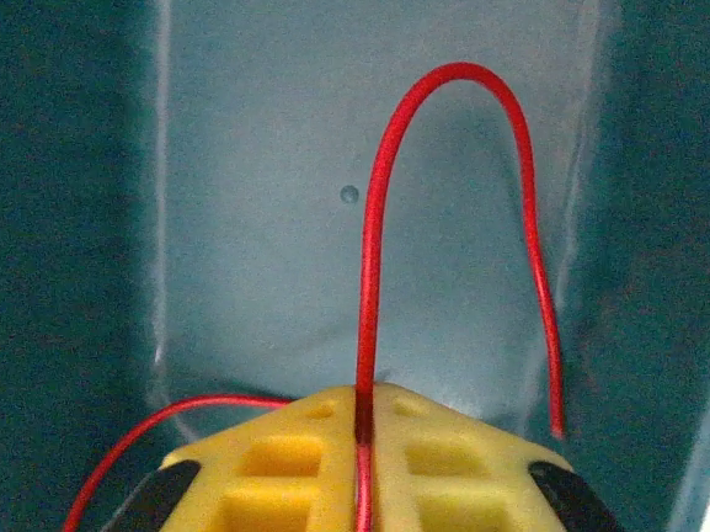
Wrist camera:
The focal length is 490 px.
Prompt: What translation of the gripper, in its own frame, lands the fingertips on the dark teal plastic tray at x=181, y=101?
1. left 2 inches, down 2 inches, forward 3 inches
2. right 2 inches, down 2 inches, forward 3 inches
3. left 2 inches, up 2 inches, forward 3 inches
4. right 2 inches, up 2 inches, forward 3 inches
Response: 3

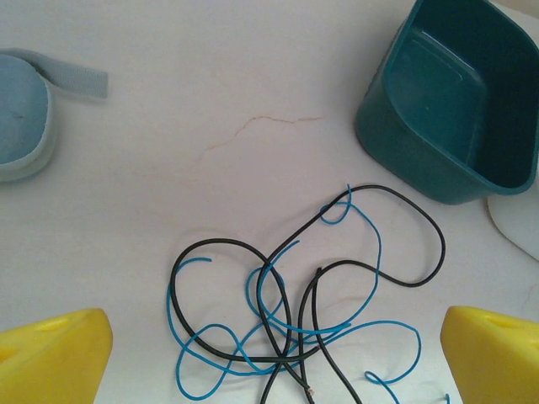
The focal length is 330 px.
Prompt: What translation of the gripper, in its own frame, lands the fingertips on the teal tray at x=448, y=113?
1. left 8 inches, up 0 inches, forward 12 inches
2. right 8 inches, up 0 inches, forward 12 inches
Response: 2

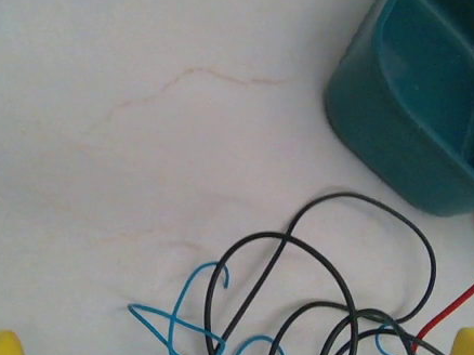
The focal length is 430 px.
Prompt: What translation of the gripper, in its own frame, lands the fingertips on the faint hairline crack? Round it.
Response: right 1 inch, up 1 inch, forward 9 inches

